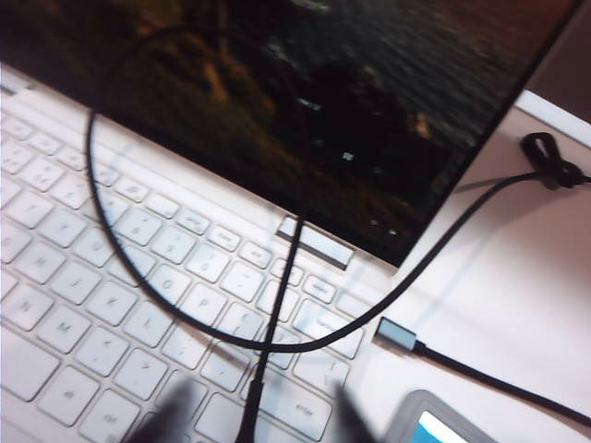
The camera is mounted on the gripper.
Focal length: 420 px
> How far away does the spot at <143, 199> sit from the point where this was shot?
8.4 inches
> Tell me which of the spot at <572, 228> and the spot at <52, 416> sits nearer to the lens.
the spot at <52, 416>
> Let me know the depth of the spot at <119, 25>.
8.0 inches
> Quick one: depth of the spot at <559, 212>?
10.4 inches
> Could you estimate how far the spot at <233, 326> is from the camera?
7.4 inches
